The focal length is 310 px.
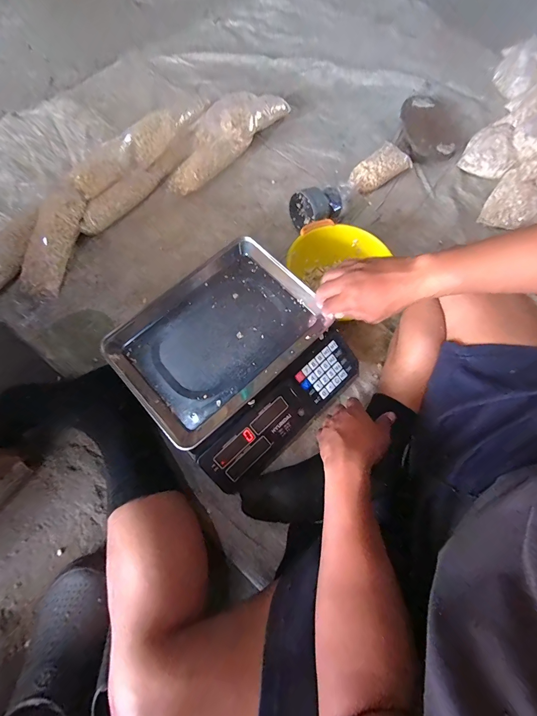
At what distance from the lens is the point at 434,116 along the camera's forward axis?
893 mm

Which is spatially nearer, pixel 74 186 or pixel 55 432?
pixel 55 432

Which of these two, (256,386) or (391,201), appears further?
(391,201)

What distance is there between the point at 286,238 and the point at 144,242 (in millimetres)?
339

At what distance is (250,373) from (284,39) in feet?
4.23

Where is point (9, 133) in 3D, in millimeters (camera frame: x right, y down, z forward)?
(-719, -623, 869)

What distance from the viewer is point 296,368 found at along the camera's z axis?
54.1cm

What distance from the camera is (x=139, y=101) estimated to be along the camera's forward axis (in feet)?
3.11

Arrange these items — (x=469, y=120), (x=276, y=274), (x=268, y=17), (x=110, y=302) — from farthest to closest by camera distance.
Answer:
1. (x=268, y=17)
2. (x=469, y=120)
3. (x=110, y=302)
4. (x=276, y=274)

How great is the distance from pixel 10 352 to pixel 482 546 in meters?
0.80

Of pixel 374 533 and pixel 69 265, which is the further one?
pixel 69 265

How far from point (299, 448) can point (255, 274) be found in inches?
12.90

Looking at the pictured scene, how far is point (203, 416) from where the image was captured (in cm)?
48.5

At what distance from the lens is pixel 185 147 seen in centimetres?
77.1

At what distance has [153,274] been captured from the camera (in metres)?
0.70

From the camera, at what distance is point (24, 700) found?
378 millimetres

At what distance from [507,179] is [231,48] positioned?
1.00m

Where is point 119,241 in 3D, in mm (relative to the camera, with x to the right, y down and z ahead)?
(-348, -270, 729)

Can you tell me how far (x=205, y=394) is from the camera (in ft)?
1.64

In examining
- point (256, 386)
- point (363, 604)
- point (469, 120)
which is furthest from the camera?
point (469, 120)

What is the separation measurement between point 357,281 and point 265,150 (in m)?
0.63

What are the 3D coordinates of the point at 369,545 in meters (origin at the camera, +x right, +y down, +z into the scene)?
(0.112, 0.208, 0.348)

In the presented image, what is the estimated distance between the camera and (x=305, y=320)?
1.792ft
